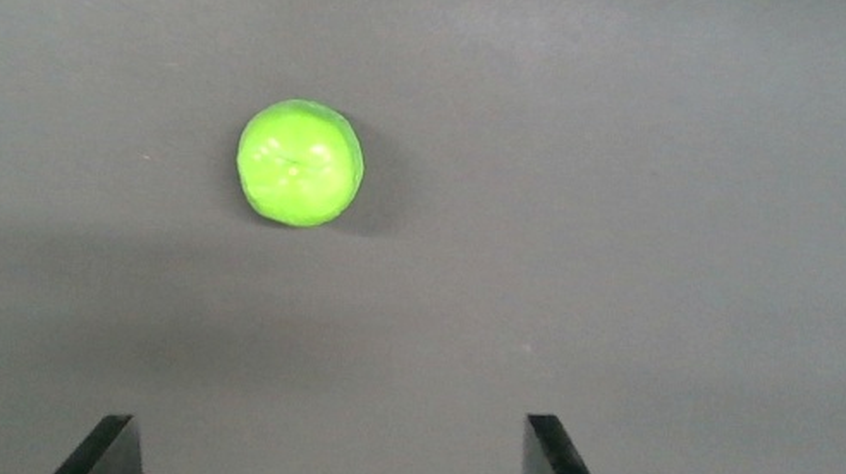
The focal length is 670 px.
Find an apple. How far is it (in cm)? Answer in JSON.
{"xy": [300, 162], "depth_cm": 36.3}
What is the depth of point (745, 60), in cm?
43.0
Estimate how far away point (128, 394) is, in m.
0.466
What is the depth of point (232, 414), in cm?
46.8
